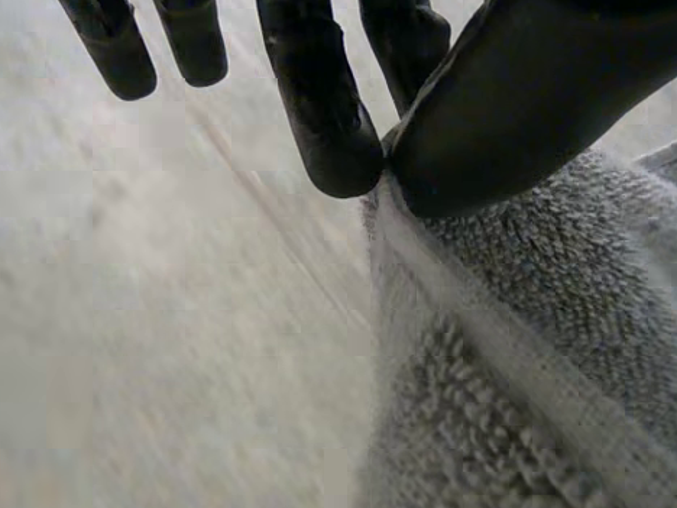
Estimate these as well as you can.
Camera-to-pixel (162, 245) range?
Somewhere near 62.4 cm.
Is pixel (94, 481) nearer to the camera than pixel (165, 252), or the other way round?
Pixel (94, 481) is closest.
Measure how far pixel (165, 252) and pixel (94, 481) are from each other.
I get 23.2 cm.
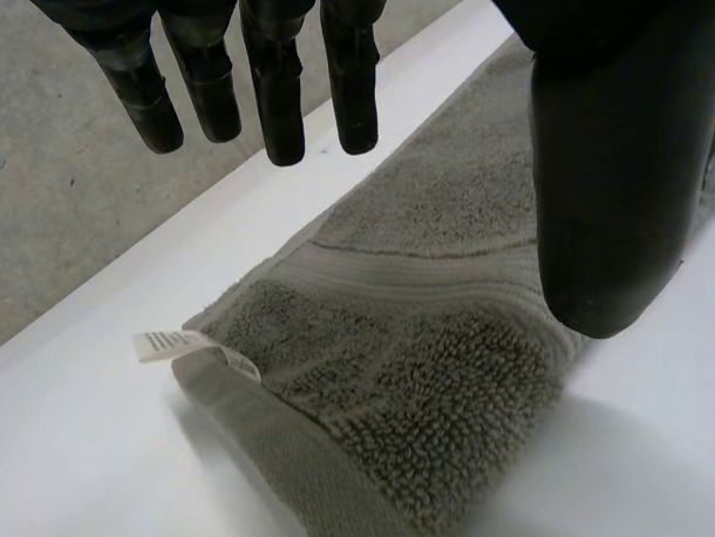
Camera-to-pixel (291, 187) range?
Somewhere near 44.3 cm.
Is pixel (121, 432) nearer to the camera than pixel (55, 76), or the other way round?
Pixel (121, 432) is closest.
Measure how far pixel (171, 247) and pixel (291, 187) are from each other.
I get 14.8 cm.
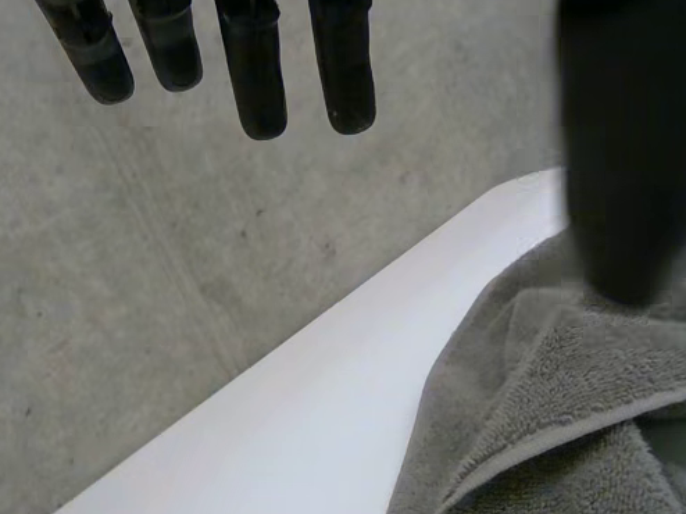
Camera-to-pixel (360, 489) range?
Somewhere near 35.8 cm.
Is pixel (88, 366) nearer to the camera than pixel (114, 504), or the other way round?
Pixel (114, 504) is closest.
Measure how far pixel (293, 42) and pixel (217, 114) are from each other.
I get 18.6 cm.
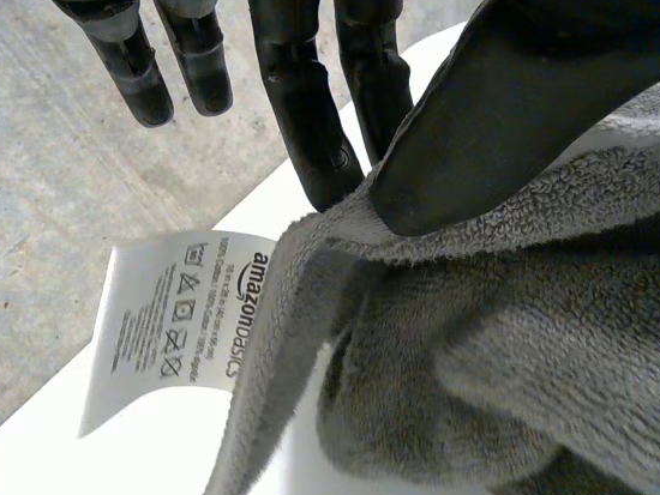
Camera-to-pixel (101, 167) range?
Somewhere near 62.1 cm.
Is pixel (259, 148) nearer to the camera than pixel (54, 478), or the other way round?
Pixel (54, 478) is closest.
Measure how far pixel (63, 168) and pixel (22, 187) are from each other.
I get 5.0 cm.
